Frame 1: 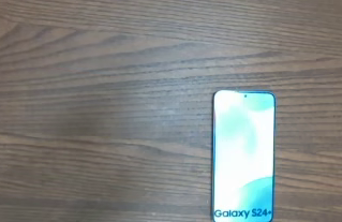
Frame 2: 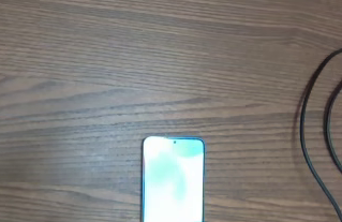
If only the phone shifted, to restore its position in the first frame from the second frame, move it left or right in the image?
Right.
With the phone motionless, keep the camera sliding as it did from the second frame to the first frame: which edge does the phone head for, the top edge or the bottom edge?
The top edge.
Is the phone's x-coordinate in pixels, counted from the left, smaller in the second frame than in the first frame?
Yes.
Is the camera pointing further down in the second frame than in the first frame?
No.
